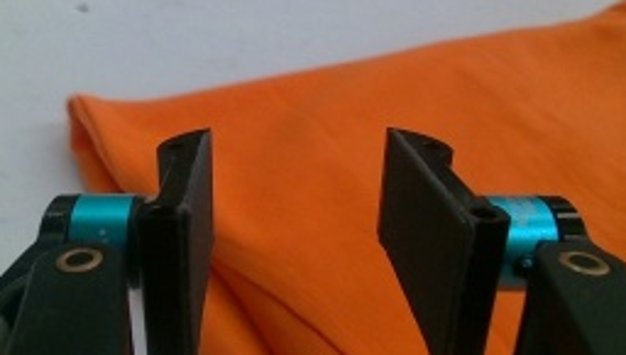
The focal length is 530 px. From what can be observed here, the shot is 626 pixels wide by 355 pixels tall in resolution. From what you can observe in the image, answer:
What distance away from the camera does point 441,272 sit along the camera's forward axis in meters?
0.088

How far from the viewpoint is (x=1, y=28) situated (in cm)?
21.3

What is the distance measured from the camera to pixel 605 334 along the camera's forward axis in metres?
0.063

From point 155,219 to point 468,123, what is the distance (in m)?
0.222

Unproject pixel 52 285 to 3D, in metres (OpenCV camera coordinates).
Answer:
(-0.032, 0.013, 0.062)

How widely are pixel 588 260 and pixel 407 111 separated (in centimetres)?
18.8

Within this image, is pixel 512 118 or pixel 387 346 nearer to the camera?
pixel 387 346

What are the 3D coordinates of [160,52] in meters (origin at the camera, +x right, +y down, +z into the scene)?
(-0.071, -0.058, 0.238)

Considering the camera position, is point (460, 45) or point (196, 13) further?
point (460, 45)

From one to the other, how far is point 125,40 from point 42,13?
0.130 ft

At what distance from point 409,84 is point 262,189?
11.9 cm

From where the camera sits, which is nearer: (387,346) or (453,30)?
(387,346)

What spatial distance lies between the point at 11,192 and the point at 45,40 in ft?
0.288

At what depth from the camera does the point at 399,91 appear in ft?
0.879

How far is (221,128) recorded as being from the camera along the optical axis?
0.682 feet

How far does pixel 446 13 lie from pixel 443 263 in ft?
1.051

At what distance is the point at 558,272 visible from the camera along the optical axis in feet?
0.238

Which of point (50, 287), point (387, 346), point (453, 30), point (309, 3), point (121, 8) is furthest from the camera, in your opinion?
point (453, 30)

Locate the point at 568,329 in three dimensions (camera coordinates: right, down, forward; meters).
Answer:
(0.030, 0.018, 0.066)

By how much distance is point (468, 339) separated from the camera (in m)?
0.086

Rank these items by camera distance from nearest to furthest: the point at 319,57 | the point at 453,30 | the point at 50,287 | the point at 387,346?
1. the point at 50,287
2. the point at 387,346
3. the point at 319,57
4. the point at 453,30

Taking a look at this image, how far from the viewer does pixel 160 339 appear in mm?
80

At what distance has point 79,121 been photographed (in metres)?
0.182
